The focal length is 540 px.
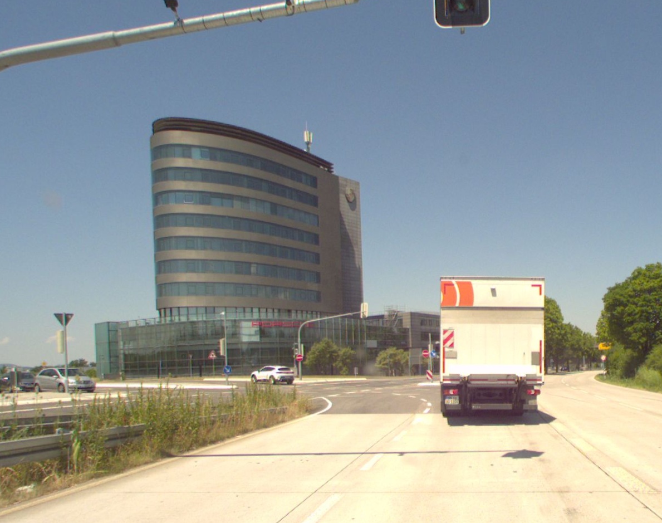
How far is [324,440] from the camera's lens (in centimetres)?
1083

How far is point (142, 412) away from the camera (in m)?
10.7

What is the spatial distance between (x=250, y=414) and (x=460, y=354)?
5390 millimetres

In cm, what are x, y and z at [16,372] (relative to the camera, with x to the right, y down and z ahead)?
(-1680, 640, 3425)

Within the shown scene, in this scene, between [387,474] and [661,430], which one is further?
[661,430]

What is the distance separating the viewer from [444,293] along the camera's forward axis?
12797 millimetres

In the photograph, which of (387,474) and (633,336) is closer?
(387,474)

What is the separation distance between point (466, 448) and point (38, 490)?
6.19m

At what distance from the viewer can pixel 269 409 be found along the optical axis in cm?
1506

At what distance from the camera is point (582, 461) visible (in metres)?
7.22

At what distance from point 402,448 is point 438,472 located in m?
2.38

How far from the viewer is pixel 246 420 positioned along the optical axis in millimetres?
13137

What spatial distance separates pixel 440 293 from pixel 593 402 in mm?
10969

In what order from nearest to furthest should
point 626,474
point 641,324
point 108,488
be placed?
point 626,474 → point 108,488 → point 641,324

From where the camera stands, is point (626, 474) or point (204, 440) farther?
point (204, 440)

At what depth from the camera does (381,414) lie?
16.2 meters

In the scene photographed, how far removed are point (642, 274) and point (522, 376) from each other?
4633 cm

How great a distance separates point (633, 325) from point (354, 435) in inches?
1916

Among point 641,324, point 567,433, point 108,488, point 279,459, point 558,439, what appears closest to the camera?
point 108,488

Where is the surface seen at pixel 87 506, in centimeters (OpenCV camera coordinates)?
(-266, 273, 647)

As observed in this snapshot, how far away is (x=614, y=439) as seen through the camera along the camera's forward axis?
9359 mm

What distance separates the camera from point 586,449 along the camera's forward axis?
8294mm

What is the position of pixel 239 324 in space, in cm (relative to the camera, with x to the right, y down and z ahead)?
(-1231, 929, 8242)
